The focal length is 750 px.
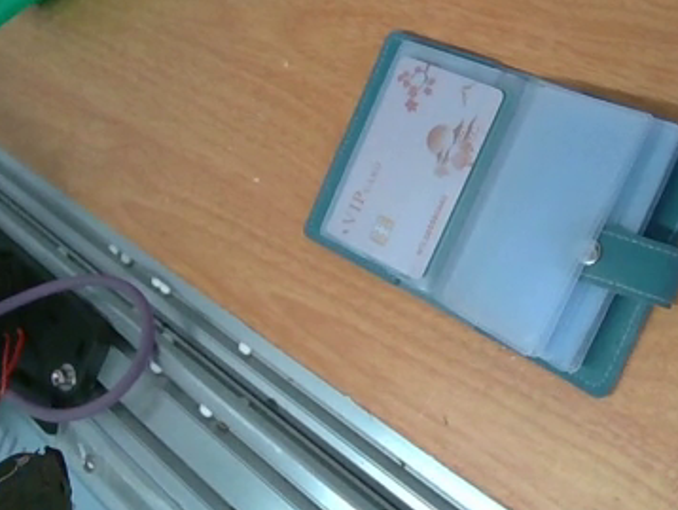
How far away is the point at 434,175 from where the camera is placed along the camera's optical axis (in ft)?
1.01

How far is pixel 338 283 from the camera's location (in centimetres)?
34.3

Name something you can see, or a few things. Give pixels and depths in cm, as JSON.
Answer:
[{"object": "slate-blue card holder", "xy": [639, 323], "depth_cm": 25.6}, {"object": "metal rail", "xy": [375, 482], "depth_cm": 32.7}]

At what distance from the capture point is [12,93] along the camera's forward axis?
0.53 metres

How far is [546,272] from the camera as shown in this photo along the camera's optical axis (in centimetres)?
26.3

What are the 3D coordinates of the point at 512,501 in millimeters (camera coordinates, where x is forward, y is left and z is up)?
(282, -66, -94)

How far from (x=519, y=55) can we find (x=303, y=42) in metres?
0.12

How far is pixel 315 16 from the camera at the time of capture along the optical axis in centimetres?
37.3

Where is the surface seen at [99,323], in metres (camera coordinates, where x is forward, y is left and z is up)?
(0.426, 0.131, -0.037)

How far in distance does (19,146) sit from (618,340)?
0.41m

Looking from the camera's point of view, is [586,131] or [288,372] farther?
[288,372]

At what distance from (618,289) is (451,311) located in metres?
0.07

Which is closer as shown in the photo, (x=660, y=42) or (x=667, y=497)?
(x=667, y=497)

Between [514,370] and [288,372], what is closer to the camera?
[514,370]

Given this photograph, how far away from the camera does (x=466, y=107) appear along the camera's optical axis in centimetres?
30.3

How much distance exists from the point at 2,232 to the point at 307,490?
0.28 meters

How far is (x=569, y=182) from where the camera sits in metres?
0.26

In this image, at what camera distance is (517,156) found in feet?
0.92
